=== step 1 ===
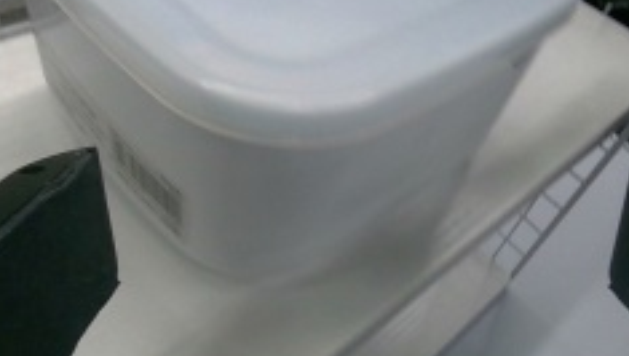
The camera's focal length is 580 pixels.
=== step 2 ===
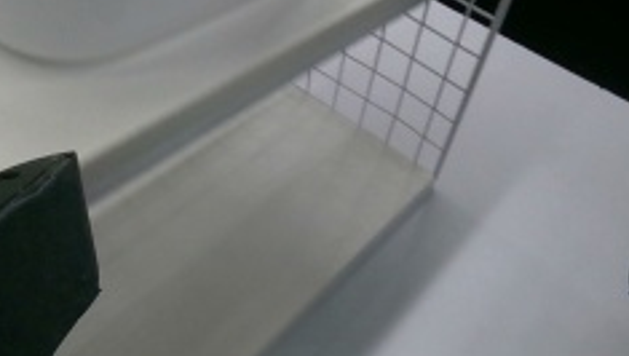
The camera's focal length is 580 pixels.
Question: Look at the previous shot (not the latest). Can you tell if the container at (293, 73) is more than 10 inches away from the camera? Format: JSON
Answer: {"result": false}

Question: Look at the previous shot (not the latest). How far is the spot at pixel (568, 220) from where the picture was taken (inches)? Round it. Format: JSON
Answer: {"result_in": 18}

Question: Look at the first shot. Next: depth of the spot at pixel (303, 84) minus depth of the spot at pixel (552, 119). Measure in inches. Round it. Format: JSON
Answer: {"result_in": -4}

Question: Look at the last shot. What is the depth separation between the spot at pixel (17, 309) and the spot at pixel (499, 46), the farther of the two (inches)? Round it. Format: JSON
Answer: {"result_in": 19}

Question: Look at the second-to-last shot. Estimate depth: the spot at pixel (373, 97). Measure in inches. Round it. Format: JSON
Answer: {"result_in": 4}

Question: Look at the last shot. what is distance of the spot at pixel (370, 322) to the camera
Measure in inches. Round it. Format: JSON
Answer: {"result_in": 13}

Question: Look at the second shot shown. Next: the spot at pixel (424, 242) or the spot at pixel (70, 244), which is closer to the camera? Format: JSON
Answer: {"result": "spot at pixel (70, 244)"}

